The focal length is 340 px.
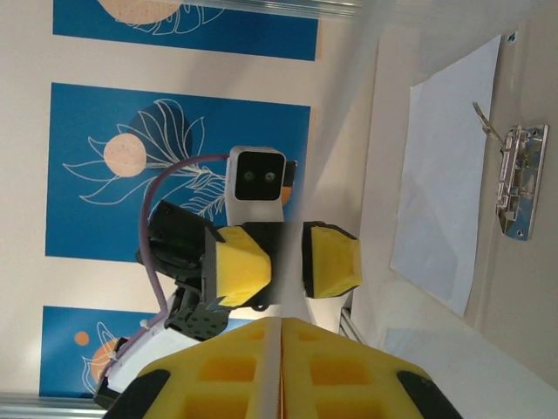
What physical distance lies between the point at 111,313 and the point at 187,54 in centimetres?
67.8

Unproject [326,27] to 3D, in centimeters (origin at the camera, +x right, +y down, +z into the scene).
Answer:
(11.6, -43.1, 80.6)

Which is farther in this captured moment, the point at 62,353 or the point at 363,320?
the point at 62,353

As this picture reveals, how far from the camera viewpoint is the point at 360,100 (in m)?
0.826

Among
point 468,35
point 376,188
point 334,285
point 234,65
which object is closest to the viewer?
point 334,285

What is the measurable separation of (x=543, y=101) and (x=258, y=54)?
65.0 cm

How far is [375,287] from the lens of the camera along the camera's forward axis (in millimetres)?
654

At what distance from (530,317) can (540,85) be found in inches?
7.79

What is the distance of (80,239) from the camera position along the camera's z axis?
0.859 m

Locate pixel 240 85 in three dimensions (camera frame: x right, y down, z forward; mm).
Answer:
(-89, -295, 818)

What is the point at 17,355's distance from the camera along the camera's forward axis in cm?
90.4

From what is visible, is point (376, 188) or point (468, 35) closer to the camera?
point (468, 35)

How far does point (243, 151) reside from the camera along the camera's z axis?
0.278 m

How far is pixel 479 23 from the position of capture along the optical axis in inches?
15.30

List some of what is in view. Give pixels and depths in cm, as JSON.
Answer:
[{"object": "metal clip", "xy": [519, 180], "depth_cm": 30.7}, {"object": "folder", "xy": [534, 262], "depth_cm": 28.4}]

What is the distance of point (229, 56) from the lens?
31.89 inches

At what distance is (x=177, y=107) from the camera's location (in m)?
0.823
